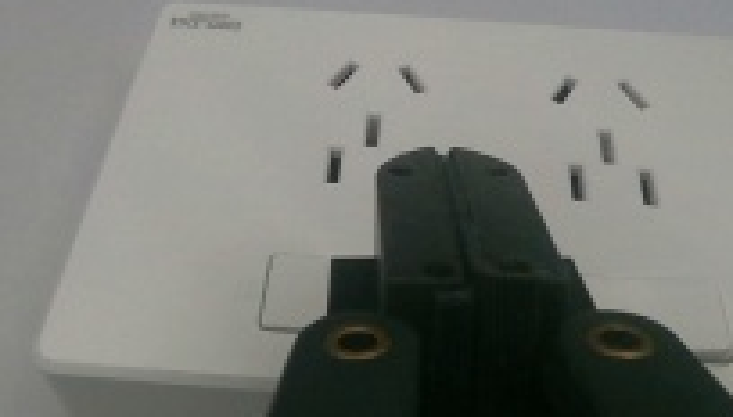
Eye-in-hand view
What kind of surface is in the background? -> A plain, pale grey surface
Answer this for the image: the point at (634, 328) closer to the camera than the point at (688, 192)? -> yes
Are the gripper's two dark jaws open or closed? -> The two jaws are closed together.
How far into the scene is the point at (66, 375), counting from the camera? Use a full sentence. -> Seen from the camera, the point at (66, 375) lies at a depth of 0.122 m.
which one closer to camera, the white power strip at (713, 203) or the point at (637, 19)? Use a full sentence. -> Checking the white power strip at (713, 203) against the point at (637, 19), the one with less depth is the white power strip at (713, 203).
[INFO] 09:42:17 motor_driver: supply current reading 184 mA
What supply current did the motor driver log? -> The motor driver logged a supply current of 184 mA.
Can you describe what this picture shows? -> A dark robotic gripper with two brass-coloured rings is in front of a white panel with two groups of socket slots.
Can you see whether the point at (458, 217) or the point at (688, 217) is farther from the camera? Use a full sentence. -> As for the point at (458, 217) and the point at (688, 217), the farther away is the point at (688, 217).
